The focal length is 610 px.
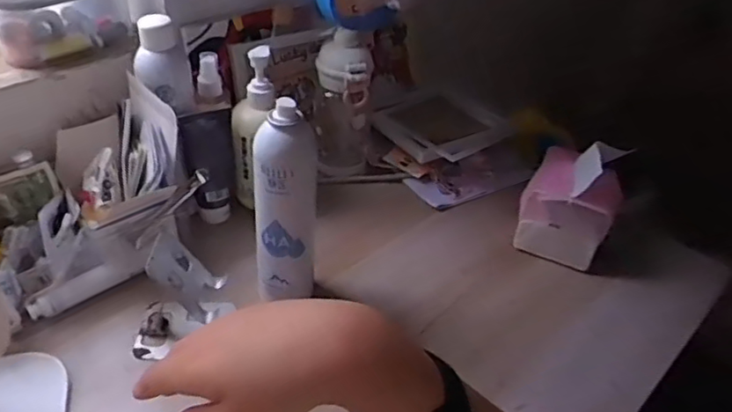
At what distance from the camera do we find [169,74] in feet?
2.092

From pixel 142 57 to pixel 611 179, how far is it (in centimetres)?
54.7

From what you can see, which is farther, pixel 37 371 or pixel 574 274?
pixel 574 274

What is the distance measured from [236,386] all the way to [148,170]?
351 mm

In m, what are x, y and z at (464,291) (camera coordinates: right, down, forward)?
(0.111, 0.097, 0.686)

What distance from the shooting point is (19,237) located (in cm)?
58.7

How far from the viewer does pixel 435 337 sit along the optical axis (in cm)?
70.1

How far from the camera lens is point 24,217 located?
24.65 inches

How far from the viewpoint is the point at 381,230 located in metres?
0.746

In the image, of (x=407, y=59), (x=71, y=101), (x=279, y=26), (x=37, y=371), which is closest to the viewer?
(x=37, y=371)

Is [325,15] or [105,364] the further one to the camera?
[325,15]

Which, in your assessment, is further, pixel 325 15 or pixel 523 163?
pixel 523 163

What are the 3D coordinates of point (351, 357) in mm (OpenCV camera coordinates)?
(-8, 84, 333)

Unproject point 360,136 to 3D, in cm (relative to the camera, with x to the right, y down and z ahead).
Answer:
(-0.8, -9.5, 81.9)

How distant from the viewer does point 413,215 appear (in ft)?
2.517

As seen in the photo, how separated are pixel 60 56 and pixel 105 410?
0.386 meters

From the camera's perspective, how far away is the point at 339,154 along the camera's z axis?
82.1 cm

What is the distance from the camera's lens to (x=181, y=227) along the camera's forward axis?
668 mm

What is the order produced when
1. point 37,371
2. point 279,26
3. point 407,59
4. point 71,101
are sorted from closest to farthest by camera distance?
point 37,371 < point 71,101 < point 279,26 < point 407,59

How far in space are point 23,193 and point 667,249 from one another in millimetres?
724

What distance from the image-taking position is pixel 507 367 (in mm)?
676

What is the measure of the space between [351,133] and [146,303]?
0.341 metres

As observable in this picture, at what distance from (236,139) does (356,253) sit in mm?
196
